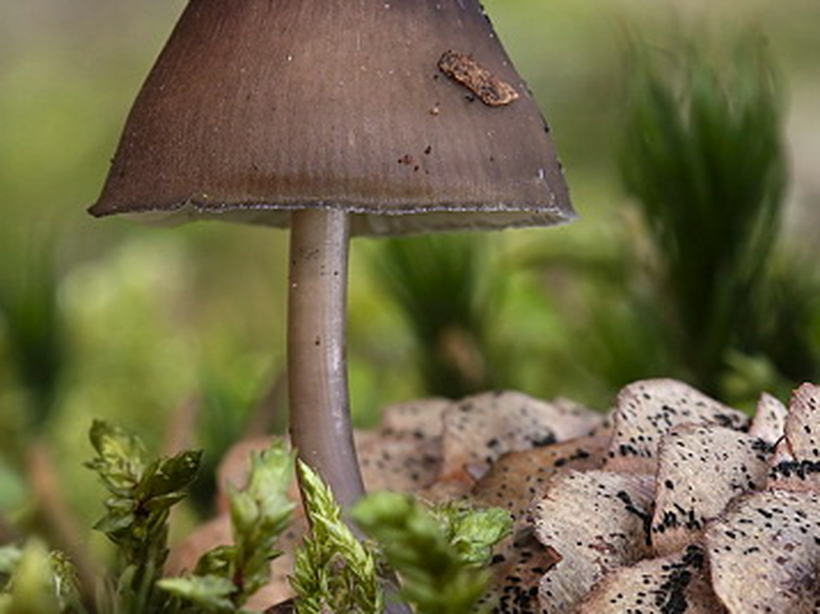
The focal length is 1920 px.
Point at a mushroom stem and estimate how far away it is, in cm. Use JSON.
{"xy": [321, 351], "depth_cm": 9.3}
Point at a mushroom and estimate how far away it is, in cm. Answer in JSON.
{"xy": [333, 115], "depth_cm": 8.5}
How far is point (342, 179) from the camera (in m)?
0.084
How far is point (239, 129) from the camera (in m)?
0.084
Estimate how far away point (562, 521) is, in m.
0.080
